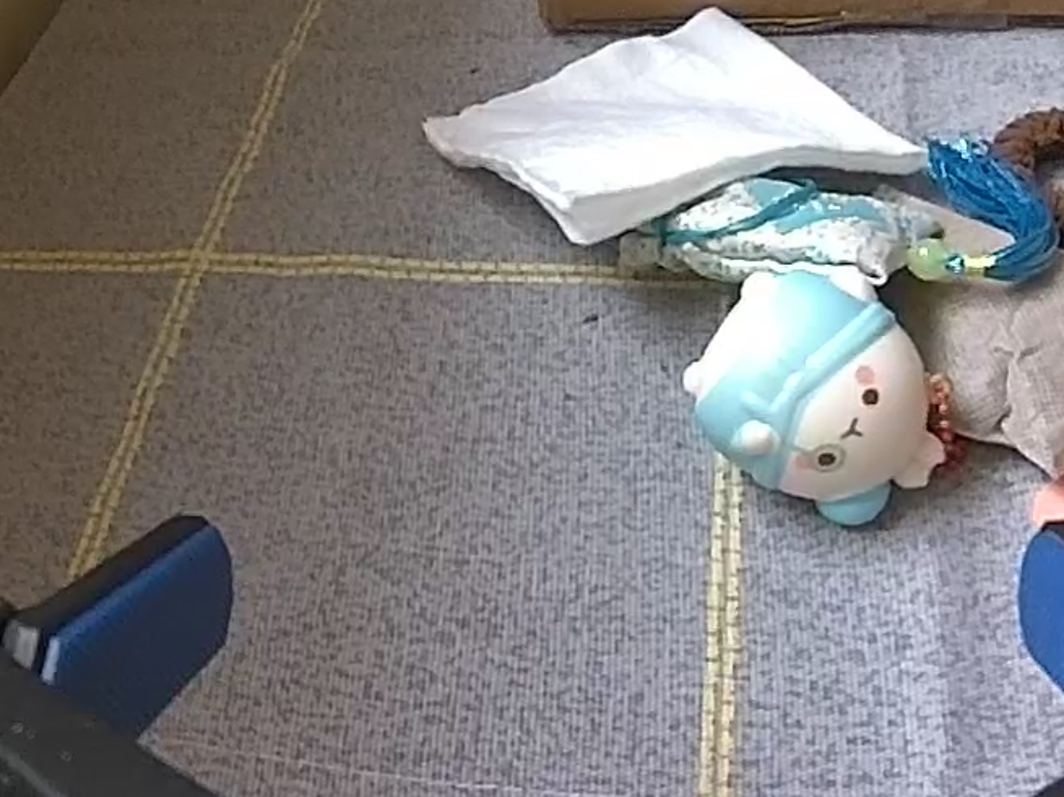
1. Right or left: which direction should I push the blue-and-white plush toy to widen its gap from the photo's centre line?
Right.
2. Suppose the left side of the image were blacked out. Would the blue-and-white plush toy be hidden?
No.
